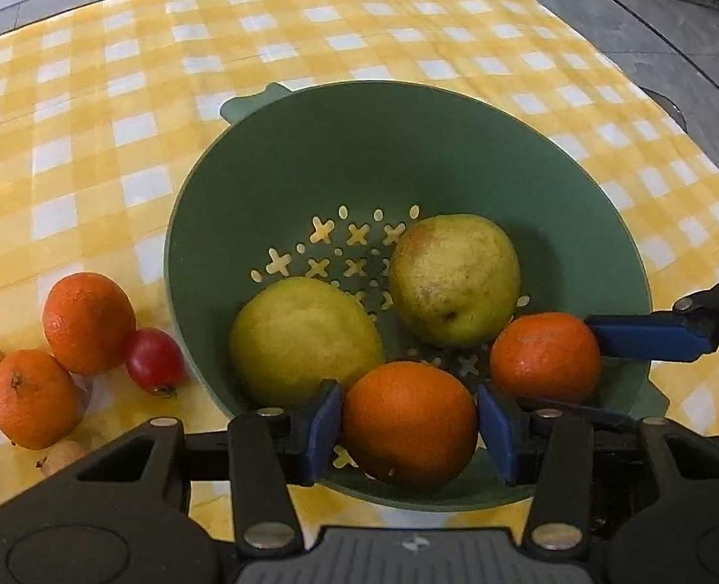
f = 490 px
the spot at pixel <364, 66> distance to camera: 37 cm
camera-to-spot at pixel <253, 123> distance: 20 cm
range delta the spot at pixel <126, 38> minus the spot at pixel <253, 134>: 15 cm
the spot at pixel <76, 168> depth (from camera): 27 cm
